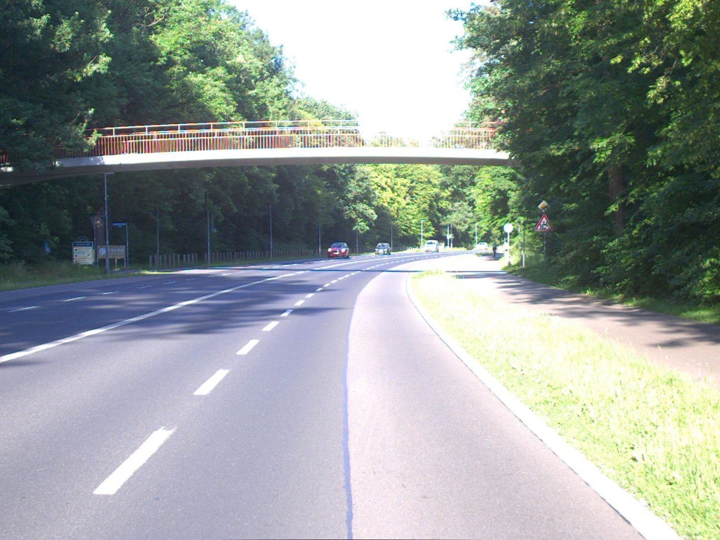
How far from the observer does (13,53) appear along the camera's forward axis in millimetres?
77951

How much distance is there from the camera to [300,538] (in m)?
7.75

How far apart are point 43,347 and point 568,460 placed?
11.6m

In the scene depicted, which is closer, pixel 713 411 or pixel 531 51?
pixel 713 411

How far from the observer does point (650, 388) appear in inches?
581

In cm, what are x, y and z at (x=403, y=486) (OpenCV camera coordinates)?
(27, 133, 954)

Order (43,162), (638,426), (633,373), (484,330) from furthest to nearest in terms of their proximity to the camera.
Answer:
1. (43,162)
2. (484,330)
3. (633,373)
4. (638,426)

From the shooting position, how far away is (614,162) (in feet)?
122

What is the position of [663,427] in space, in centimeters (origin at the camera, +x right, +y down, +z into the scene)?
(237, 122, 1207)

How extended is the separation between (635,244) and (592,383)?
2506 cm

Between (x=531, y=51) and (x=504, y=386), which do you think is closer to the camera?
(x=504, y=386)

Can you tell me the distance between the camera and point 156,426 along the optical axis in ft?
40.2

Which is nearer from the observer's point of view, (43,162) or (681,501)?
(681,501)

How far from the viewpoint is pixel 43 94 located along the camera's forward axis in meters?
75.4

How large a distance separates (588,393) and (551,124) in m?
29.7

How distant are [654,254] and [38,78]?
125 ft

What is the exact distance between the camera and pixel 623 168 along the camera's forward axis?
4224 centimetres

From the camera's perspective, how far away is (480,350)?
21.9 m

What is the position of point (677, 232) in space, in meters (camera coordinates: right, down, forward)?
(7.42, -0.86, 36.07)

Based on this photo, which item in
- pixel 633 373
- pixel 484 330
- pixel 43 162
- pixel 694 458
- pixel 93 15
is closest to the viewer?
pixel 694 458

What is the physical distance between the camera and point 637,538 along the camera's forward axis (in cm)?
807

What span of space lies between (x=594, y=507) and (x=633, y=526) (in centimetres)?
54

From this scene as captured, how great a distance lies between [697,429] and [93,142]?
5816cm
